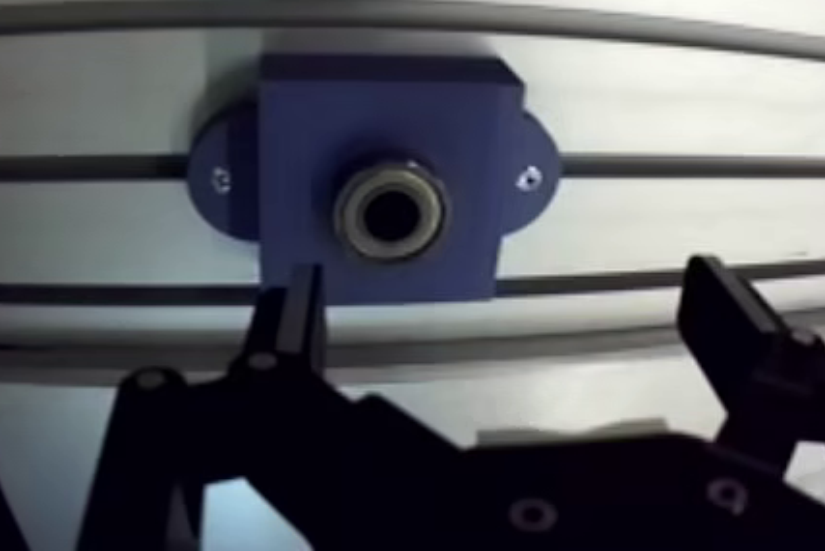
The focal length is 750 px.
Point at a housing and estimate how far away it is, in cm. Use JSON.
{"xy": [383, 134], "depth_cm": 20.7}
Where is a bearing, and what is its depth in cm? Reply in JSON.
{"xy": [391, 215], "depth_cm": 21.6}
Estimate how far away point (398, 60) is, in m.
0.216
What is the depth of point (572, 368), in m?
0.280
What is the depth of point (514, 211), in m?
0.241
